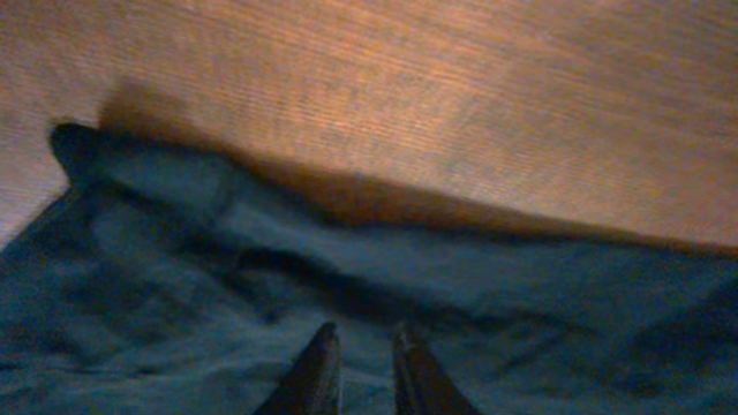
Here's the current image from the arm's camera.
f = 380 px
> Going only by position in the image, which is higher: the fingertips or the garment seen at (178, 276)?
the garment seen at (178, 276)
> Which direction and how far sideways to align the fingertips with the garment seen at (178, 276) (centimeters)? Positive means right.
-7.1
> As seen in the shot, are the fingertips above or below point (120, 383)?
above
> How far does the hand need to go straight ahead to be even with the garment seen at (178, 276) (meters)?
0.043
